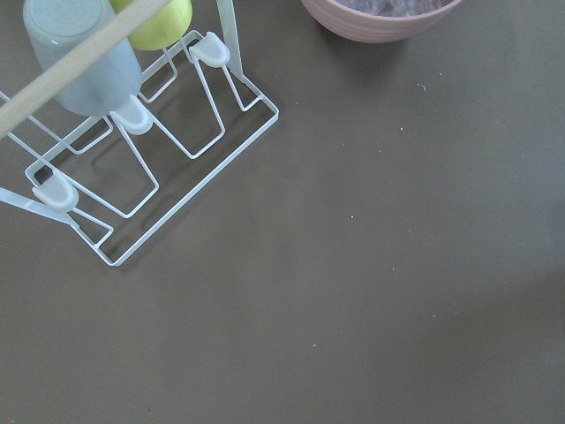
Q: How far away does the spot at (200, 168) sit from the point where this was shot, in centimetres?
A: around 42.0 cm
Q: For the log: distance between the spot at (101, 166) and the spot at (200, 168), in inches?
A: around 3.9 in
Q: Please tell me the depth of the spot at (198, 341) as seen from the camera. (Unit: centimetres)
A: around 39.1 cm
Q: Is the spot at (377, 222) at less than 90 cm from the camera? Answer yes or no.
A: yes
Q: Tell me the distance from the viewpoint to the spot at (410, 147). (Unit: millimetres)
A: around 435 mm
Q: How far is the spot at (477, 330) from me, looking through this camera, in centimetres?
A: around 40.4 cm
